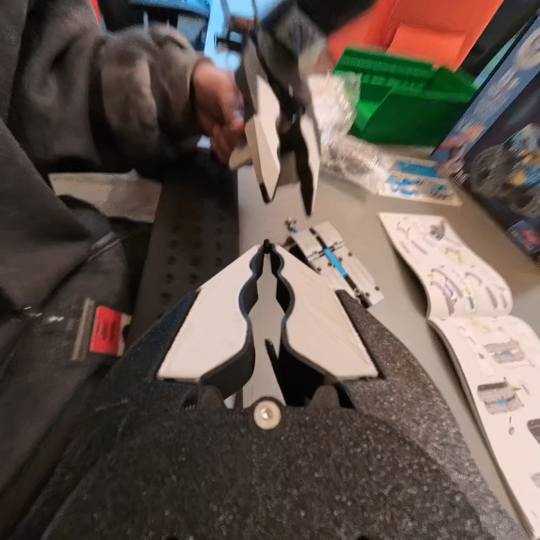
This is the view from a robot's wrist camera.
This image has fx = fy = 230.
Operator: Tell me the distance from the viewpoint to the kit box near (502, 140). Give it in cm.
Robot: Approx. 38.2 cm.
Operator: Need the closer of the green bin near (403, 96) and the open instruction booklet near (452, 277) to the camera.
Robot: The open instruction booklet.
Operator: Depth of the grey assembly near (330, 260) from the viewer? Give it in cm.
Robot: Approx. 25.5 cm.
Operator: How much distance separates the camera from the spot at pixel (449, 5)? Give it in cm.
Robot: Approx. 48.3 cm.
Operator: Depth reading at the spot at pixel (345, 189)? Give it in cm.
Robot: Approx. 38.9 cm.
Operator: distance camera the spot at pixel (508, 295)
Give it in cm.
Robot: Approx. 29.9 cm.
